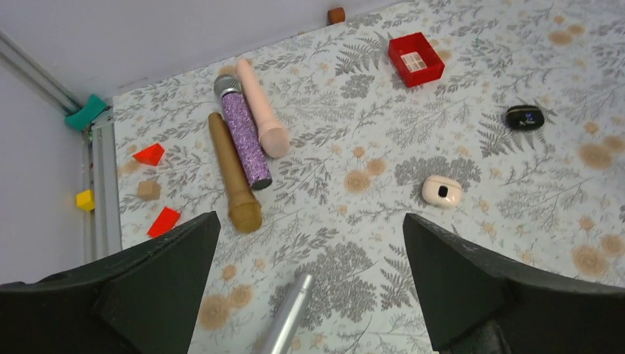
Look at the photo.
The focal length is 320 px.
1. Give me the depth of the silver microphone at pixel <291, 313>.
Around 394 mm.
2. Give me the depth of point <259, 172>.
Around 488 mm.
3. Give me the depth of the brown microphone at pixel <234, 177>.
Around 486 mm.
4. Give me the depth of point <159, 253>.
Around 94 mm.
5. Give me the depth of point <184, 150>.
Around 560 mm.
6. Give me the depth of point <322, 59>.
Around 632 mm.
